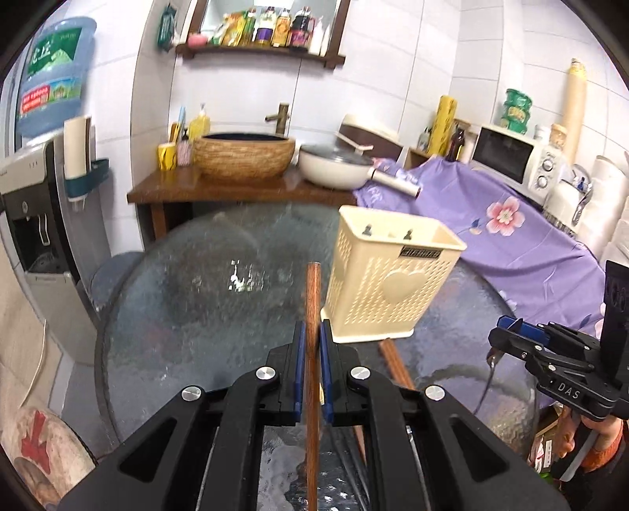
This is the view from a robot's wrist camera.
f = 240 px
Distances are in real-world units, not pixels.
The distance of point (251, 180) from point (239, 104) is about 49.5 centimetres.
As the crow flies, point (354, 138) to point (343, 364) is 103.0 centimetres.
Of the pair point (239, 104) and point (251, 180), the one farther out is point (239, 104).
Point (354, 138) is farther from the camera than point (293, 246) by 43.7 centimetres.
